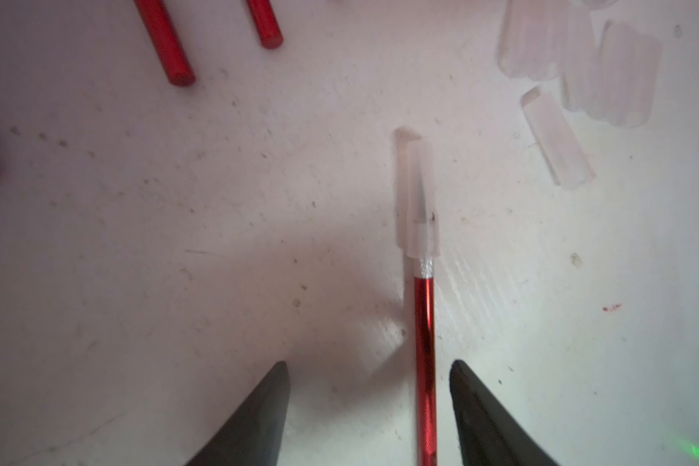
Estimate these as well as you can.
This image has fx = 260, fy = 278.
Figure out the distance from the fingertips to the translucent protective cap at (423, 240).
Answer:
2 in
